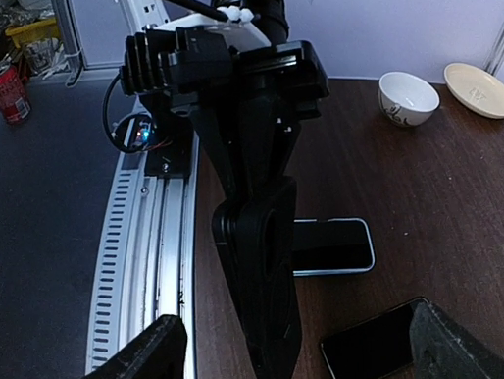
<question>What planar nudge makes the fingers point straight at the black phone at pixel x=370, y=351? Roughly is fine.</question>
<answer>8 cm right, then 25 cm down</answer>
<question>Checking: how far is the black phone at pixel x=370, y=351 from my camera right now? Roughly is fine.</question>
<answer>32 cm</answer>
